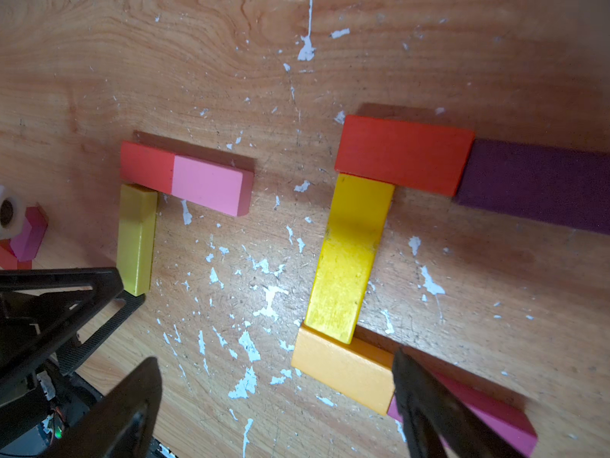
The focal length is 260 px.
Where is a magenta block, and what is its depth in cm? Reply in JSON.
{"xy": [27, 242], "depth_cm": 30.1}
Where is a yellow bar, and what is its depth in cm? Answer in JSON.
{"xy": [362, 197], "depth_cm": 13.9}
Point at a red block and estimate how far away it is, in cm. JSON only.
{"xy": [403, 153], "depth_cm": 12.8}
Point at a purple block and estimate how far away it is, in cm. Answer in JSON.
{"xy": [581, 189], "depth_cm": 10.3}
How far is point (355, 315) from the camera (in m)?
0.148
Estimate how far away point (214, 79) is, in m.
0.185
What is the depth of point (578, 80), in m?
0.110
